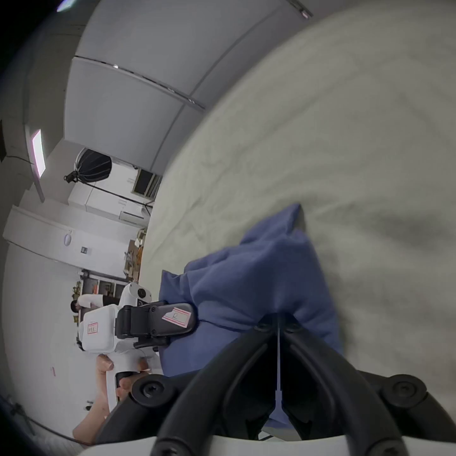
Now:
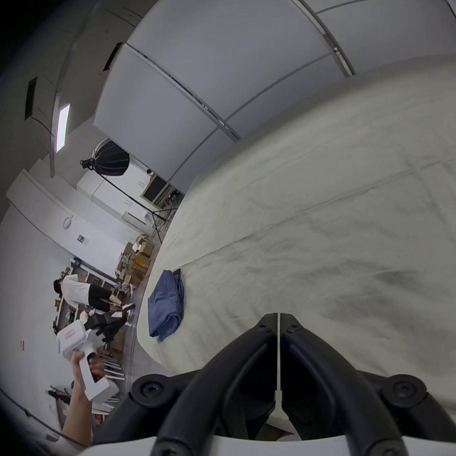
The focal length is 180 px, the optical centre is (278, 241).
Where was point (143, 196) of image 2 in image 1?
[134, 191]
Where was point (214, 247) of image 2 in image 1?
[172, 223]
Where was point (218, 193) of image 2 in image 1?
[180, 167]
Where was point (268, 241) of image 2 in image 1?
[205, 203]
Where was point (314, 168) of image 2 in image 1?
[251, 108]
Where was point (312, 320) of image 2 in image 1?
hidden
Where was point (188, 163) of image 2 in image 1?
[164, 147]
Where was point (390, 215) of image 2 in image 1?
[329, 127]
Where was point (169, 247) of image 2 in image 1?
[149, 234]
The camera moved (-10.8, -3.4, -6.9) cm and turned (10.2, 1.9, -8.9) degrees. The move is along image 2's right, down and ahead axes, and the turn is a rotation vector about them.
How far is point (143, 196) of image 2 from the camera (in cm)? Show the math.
In image 1: (134, 191)
Lens distortion: too large to triangulate
Estimated depth ≈ 332.1 cm
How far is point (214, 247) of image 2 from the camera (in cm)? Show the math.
In image 1: (172, 223)
Lens distortion: too large to triangulate
Estimated depth ≈ 49.6 cm
